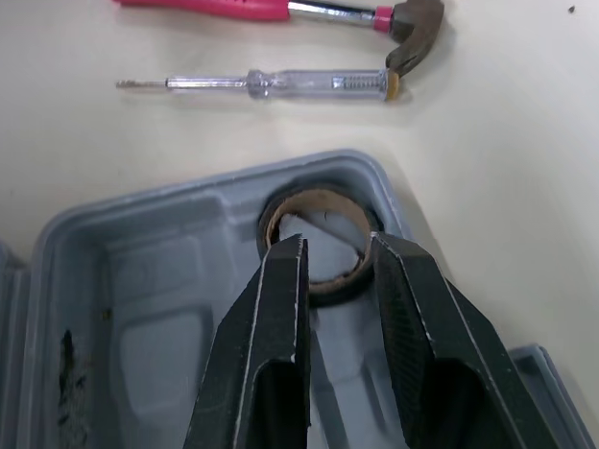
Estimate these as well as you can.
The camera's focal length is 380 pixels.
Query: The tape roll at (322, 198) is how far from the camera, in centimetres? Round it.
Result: 13 cm.
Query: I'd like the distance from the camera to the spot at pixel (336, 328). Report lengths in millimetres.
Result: 115 mm.
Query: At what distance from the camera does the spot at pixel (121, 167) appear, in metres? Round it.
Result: 0.16 m.
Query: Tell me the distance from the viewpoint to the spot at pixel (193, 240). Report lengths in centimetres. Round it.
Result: 13 cm.
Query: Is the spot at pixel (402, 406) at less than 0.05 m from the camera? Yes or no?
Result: No.
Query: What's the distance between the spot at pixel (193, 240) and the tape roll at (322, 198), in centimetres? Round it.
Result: 5 cm.
